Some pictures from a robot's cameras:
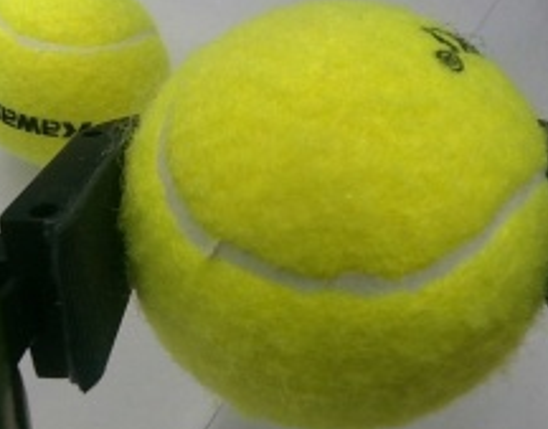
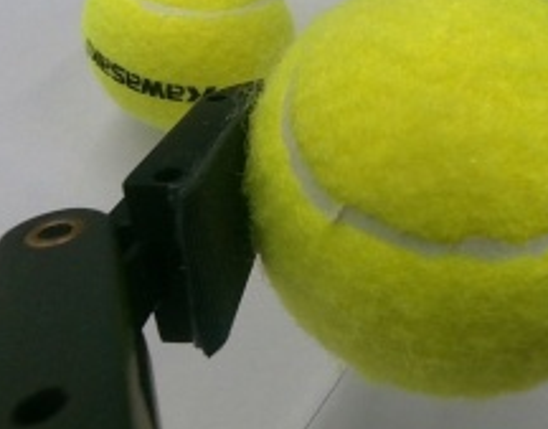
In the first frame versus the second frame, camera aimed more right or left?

right

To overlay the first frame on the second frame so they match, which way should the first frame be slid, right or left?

right

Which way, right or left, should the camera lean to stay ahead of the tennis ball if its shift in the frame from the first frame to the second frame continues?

right

